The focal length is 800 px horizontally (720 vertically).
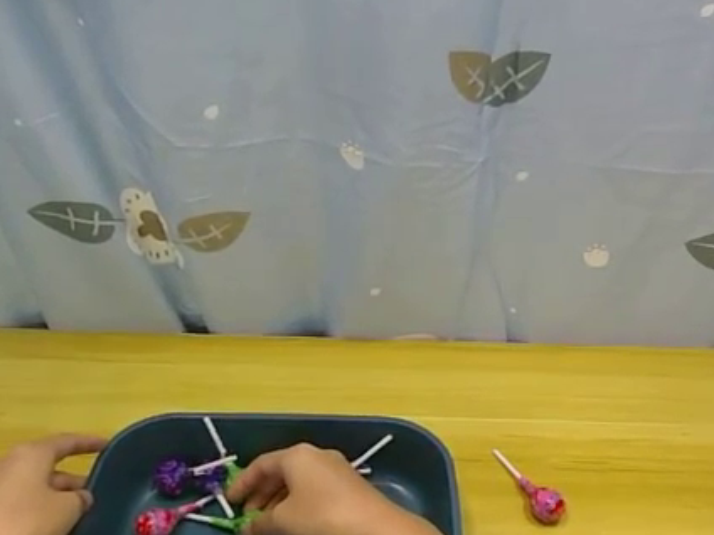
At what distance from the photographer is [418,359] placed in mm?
729

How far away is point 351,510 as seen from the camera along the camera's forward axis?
1.539 ft

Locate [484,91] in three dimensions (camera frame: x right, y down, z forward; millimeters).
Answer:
(93, -143, 579)

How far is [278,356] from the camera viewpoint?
0.732m

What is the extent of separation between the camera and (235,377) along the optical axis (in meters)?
0.708

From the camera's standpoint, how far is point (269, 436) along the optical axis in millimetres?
582

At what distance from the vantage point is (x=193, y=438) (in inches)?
23.88

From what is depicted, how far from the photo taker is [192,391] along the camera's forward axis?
693mm

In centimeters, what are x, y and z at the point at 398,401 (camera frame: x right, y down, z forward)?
(3.6, 12.8, 68.2)

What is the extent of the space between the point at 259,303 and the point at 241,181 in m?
0.152

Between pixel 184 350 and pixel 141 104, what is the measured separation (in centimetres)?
25.9

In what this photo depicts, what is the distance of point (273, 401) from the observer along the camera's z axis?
2.225 ft

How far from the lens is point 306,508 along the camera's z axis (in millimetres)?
480

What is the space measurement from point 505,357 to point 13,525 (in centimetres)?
44.7

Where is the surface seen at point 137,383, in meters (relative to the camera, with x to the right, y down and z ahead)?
(-0.191, 0.113, 0.700)
